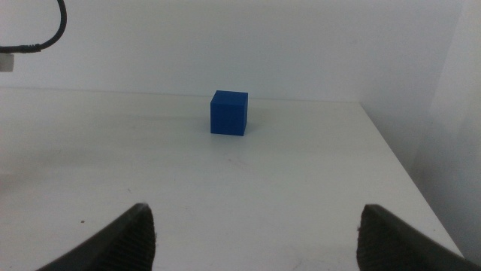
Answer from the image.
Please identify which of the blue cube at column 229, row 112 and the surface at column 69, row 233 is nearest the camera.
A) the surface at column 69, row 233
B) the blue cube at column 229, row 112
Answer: A) the surface at column 69, row 233
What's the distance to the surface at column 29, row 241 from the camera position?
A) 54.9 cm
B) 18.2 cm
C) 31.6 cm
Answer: C) 31.6 cm
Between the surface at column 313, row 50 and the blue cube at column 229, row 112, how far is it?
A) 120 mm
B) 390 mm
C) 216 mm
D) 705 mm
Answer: C) 216 mm
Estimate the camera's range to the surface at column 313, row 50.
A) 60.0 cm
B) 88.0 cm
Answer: A) 60.0 cm
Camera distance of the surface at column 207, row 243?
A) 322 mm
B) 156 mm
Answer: A) 322 mm
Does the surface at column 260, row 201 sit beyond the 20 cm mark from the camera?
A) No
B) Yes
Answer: B) Yes
